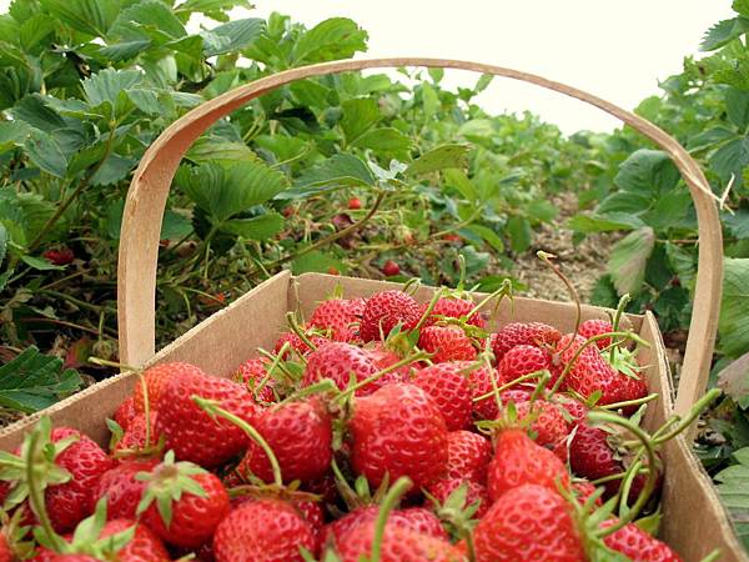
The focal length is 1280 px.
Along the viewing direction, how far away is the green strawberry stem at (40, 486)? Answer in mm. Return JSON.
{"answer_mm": 419}
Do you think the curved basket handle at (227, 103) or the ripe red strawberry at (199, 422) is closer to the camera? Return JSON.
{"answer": "ripe red strawberry"}
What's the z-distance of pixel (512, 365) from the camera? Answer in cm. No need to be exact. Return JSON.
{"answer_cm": 55}
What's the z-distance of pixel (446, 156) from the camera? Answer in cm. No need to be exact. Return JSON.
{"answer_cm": 66}
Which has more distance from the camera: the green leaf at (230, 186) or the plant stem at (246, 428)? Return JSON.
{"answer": "green leaf"}
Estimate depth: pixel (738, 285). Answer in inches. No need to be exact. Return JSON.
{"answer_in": 25}
